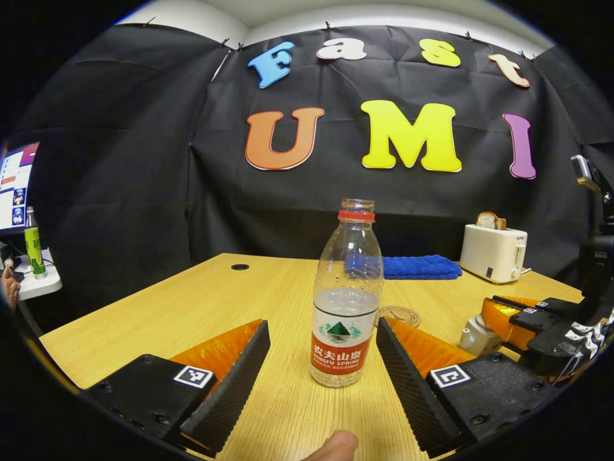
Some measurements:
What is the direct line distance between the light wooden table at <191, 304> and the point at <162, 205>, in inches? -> My estimate is 19.0 inches.
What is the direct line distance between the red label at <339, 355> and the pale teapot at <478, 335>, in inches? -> My estimate is 6.4 inches.
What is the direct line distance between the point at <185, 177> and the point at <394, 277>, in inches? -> My estimate is 30.7 inches.
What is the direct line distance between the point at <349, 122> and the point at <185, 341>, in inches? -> My estimate is 30.3 inches.
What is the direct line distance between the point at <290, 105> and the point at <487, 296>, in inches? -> My estimate is 35.4 inches.
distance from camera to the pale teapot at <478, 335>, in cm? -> 16.0 centimeters from the camera.
